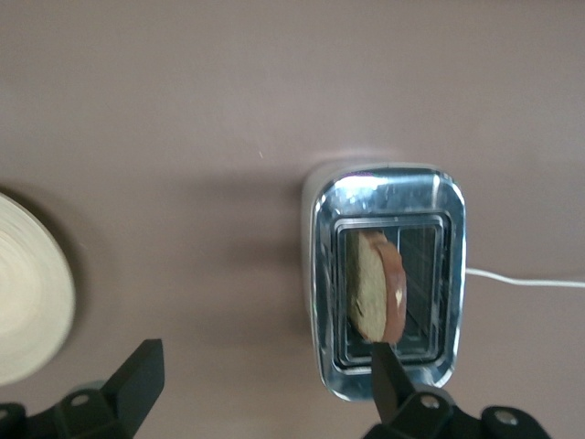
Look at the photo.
Tell me the sideways offset of the bread at pixel x=375, y=288 relative to the end effector.
Options: 0.086 m left | 0.086 m right
0.086 m right

Tell me the distance from the camera to the bread at pixel x=375, y=288.
Options: 0.324 m | 0.149 m | 0.220 m
0.324 m

What lateral correction lines the TCP up with the toaster at pixel x=388, y=192?
Options: 0.101 m left | 0.101 m right
0.101 m right

Find the distance between the toaster at pixel x=388, y=192 and the camera.
Options: 0.166 m | 0.675 m | 0.335 m | 0.082 m
0.335 m

